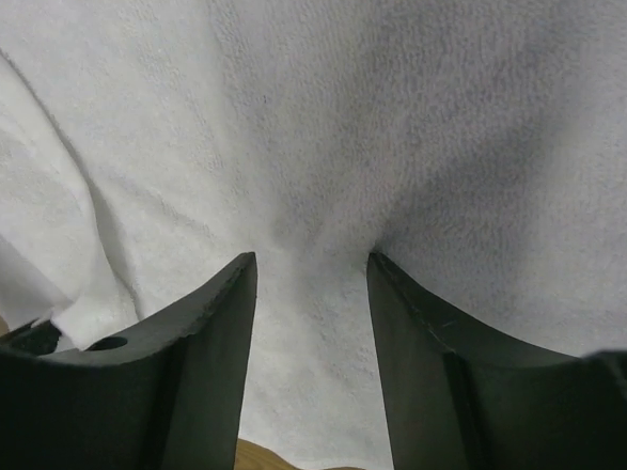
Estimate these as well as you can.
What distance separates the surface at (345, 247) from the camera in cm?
16.8
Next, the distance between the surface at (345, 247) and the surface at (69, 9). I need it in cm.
16.2
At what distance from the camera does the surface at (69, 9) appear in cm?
18.2
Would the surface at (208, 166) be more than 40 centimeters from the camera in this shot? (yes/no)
No
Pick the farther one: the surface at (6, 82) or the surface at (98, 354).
surface at (6, 82)
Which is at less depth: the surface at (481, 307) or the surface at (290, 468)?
surface at (481, 307)
